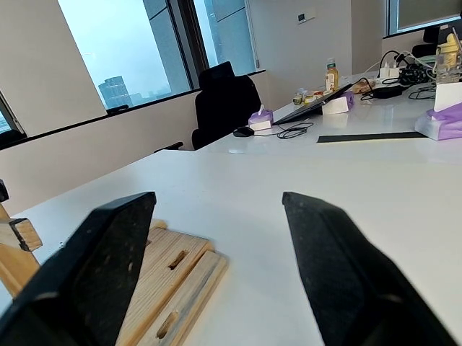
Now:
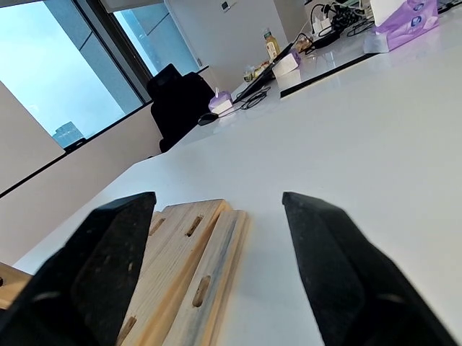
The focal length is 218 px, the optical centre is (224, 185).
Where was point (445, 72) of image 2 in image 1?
out of view
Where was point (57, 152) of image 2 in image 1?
[99, 111]
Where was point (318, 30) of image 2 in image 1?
[384, 77]
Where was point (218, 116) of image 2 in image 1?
[253, 133]
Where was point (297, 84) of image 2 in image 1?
[338, 135]
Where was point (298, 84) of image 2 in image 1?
[339, 135]
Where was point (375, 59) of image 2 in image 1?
[422, 142]
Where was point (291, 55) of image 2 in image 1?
[345, 98]
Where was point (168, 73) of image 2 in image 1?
[223, 69]
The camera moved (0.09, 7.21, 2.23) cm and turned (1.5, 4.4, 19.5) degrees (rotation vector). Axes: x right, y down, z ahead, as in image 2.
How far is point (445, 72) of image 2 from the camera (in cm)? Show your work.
In image 1: out of view, so can't triangulate
Depth by eye ~ 29.8 cm
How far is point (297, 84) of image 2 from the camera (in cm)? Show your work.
In image 1: (338, 135)
Lens distortion: small
Corrected for the turn = (338, 135) rotated by (-1.5, -4.4, -19.5) degrees = (296, 111)
Parallax in y = 111 - 84 = 27 px
Pixels from centre = 111 - 185 = -74 px
Depth = (focal length * move down - pixels from centre * move ahead) / parallax = (218 * 7.21 - (-74) * 2.23) / 27 = (1571.78 - (-165.02)) / 27 = 1736.8 / 27 = 64.3 cm
